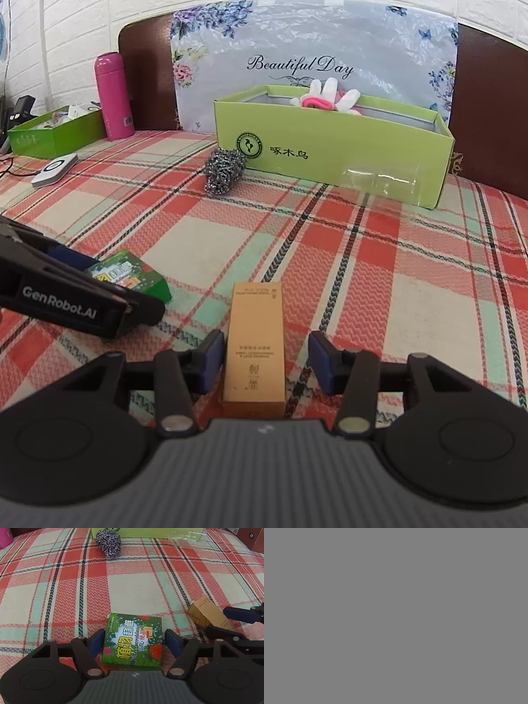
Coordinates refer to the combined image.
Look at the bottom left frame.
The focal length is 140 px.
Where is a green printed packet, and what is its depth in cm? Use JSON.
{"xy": [133, 639], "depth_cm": 13.7}
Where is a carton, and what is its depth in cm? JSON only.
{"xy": [206, 614], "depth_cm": 16.3}
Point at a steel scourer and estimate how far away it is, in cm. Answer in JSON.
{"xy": [109, 542], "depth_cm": 22.8}
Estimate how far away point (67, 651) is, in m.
0.087
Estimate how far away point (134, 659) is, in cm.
12.4
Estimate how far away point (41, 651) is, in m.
0.075
